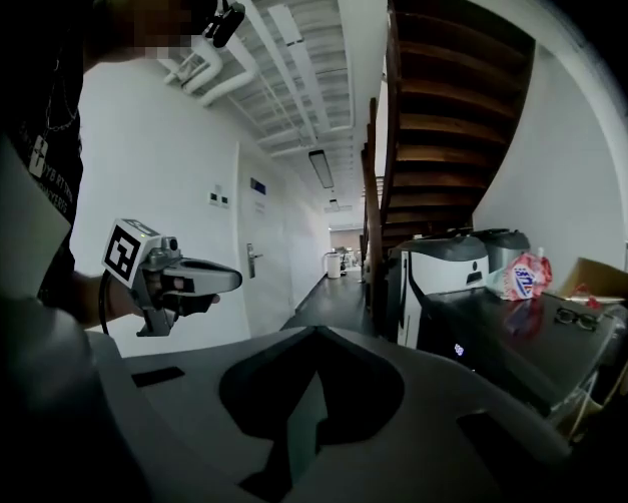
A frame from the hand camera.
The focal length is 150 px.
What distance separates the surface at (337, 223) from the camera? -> 4.65 metres
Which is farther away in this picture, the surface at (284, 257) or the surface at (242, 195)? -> the surface at (284, 257)
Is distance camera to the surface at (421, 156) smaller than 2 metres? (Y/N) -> Y
